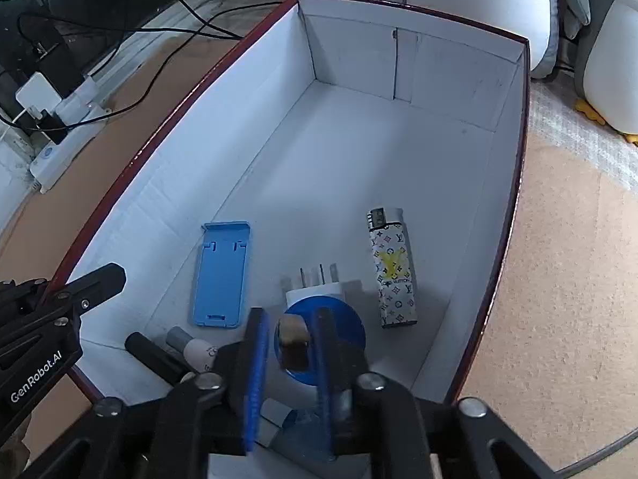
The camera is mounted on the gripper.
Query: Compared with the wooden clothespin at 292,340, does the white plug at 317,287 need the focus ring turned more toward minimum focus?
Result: No.
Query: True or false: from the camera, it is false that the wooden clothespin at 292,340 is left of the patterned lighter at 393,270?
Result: False.
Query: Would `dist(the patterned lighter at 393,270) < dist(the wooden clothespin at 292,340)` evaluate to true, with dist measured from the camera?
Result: No.
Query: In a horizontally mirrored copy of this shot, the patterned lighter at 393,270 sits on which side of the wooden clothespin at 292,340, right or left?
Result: Left.
